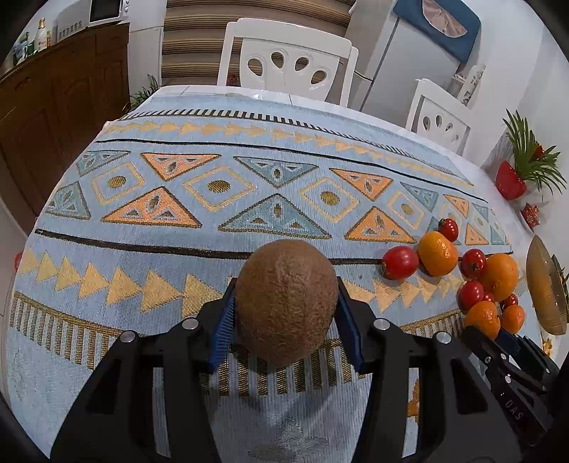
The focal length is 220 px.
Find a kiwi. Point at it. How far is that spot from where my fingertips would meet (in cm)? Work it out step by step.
Where the fingertips would meet: at (284, 286), depth ≈ 13.1 cm
Kiwi: at (286, 303), depth ≈ 8.0 cm
Forward = object depth − fingertip depth = 8.0 − 13.1 = -5.1 cm
Right of the fingertips ≈ 0.1 cm
Down from the fingertips ≈ -0.7 cm
Straight-line distance = √(forward² + right² + down²) = √((-5.1)² + 0.1² + (-0.7)²) = 5.1 cm
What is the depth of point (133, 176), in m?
0.162
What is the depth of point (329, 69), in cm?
48.7
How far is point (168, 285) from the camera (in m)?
0.119
